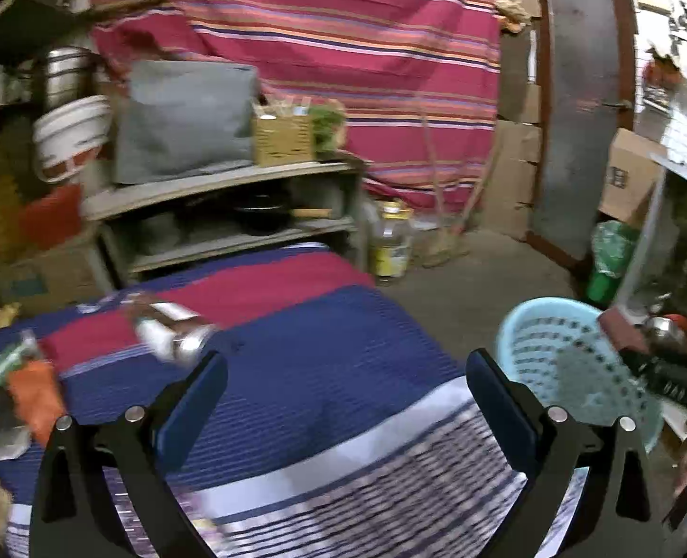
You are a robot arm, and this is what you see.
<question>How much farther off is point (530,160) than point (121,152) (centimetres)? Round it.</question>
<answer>~66 cm</answer>
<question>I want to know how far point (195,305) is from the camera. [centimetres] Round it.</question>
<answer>~33 cm</answer>
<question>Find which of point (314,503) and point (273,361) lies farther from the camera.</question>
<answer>point (273,361)</answer>
